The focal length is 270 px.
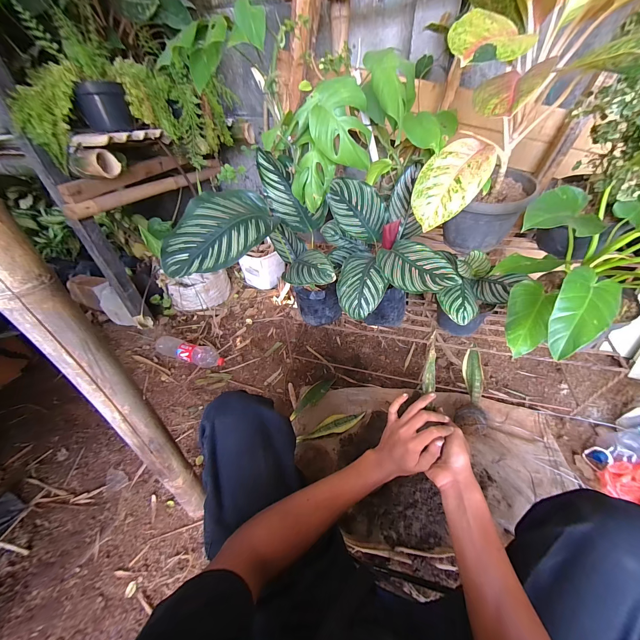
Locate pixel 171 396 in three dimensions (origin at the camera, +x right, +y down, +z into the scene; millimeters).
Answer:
(-600, 308, 1106)

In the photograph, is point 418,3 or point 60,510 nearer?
point 60,510

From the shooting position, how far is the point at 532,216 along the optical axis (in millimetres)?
491

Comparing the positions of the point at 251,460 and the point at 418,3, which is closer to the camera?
the point at 251,460

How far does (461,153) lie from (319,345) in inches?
34.66

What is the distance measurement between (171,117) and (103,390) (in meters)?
1.096

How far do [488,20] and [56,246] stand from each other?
210.7 centimetres

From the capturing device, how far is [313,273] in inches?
27.91

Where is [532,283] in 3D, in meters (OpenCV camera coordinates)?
(0.475, -0.081, 0.610)

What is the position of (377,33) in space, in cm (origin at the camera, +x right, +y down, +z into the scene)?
(24.6, -121.6, 116.2)

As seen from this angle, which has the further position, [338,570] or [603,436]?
[603,436]

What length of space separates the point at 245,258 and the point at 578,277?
137.6 centimetres

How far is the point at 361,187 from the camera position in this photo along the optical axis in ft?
2.305

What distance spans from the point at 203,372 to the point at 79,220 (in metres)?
0.706

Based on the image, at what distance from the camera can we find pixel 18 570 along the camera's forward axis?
26.88 inches

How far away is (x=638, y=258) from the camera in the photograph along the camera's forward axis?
612mm

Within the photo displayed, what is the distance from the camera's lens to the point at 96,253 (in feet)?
3.419

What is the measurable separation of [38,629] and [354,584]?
0.737 meters

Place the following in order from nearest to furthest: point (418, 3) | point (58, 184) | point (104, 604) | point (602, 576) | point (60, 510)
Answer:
point (602, 576), point (104, 604), point (60, 510), point (58, 184), point (418, 3)

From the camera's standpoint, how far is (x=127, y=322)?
1.410 meters

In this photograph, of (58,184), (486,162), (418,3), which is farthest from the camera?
(418,3)

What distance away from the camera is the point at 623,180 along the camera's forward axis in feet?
2.020

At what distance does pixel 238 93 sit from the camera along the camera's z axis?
147.8 cm
